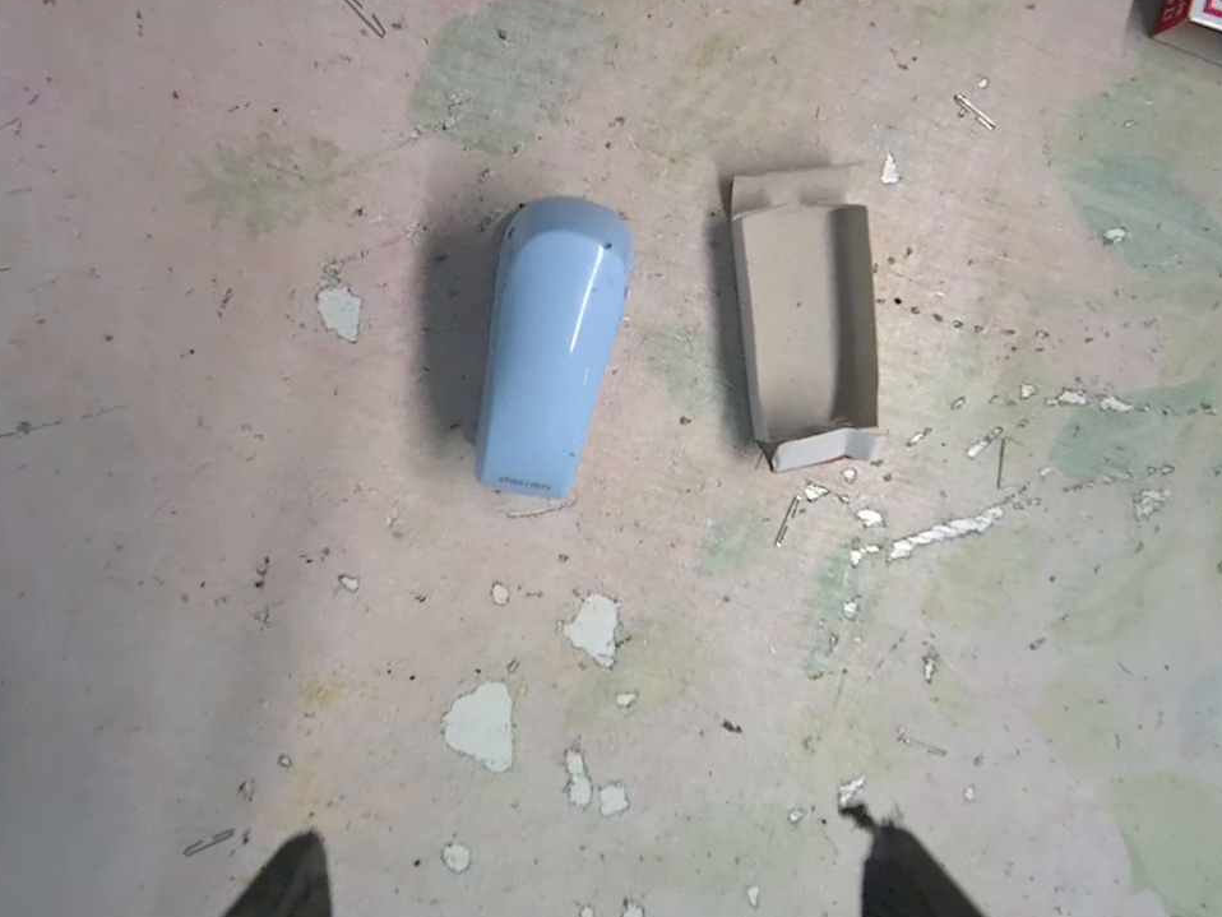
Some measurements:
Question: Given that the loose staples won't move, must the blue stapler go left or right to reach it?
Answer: left

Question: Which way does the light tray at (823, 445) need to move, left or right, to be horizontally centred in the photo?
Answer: left

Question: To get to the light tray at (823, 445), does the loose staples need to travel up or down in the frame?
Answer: down

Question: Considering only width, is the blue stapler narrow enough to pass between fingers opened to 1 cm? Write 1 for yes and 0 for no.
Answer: 0

